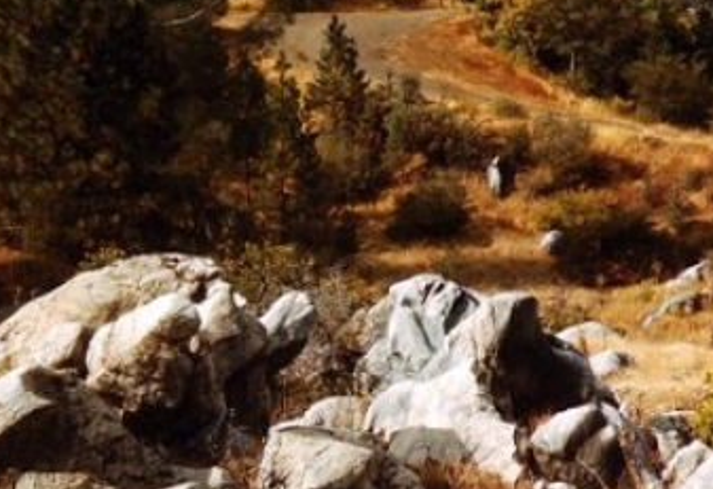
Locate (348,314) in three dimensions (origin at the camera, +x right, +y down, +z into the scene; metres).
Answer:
(-0.14, 1.28, 20.17)

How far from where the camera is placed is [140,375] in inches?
420

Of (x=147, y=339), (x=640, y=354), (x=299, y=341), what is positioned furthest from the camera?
(x=640, y=354)

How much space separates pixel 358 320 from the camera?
781 inches

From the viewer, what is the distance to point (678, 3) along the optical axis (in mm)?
57447

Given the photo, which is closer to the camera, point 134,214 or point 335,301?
point 335,301

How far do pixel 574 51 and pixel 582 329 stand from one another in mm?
26615

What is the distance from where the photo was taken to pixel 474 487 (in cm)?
1163

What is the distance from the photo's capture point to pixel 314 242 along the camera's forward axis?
110ft

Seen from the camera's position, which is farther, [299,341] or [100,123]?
[100,123]

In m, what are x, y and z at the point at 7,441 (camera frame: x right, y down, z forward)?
(-2.84, 1.61, 9.12)

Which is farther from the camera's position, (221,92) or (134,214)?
(221,92)

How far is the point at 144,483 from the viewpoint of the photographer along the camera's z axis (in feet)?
32.2

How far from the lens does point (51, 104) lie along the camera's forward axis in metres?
27.7

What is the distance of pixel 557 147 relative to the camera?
41.8 m

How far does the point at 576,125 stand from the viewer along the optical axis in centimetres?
4293

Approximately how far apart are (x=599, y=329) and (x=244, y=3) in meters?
39.5

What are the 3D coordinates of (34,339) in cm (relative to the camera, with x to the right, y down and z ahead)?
(-401, 119, 1396)

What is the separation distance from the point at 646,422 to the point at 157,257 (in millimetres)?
7355

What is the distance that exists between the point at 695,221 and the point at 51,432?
33382 mm

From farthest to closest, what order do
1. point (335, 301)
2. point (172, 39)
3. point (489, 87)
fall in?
point (489, 87), point (172, 39), point (335, 301)

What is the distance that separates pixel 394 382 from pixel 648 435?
3775mm

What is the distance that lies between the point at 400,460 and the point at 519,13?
153ft
